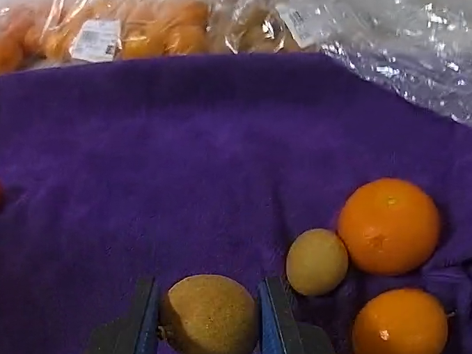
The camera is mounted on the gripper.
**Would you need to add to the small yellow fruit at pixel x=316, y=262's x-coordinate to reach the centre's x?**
no

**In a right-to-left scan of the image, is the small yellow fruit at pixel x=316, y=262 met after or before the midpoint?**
before

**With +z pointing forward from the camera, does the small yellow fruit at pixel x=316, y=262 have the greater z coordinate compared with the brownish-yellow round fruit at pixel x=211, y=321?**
yes

